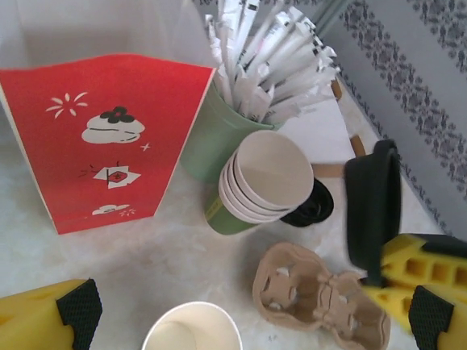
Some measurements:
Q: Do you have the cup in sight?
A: yes
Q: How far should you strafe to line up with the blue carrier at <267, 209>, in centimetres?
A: There isn't a blue carrier in this view.
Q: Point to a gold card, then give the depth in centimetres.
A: I don't see a gold card.
